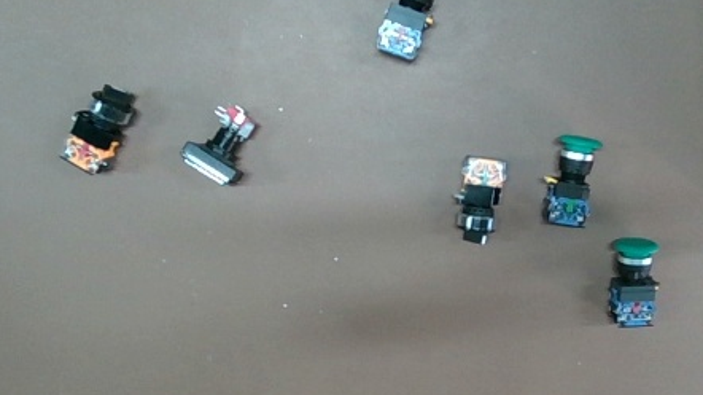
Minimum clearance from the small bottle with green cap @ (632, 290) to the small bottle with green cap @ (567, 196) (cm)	3.8
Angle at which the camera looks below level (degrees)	81
